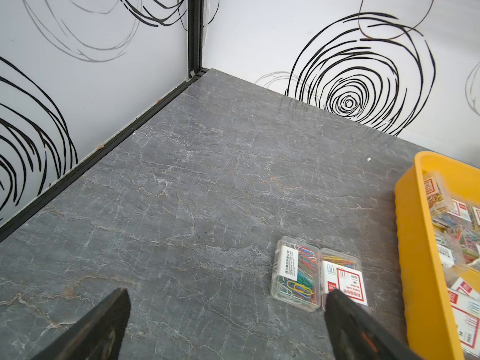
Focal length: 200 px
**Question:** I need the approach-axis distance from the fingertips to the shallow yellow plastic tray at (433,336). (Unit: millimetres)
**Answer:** 45

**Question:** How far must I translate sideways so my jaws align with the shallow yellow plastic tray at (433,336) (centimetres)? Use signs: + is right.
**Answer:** +19.2

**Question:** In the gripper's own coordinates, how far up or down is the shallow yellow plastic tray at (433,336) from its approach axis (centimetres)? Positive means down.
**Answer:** +12.0

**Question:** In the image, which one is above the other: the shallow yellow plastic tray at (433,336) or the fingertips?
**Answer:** the fingertips

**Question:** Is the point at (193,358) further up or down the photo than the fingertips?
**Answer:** down

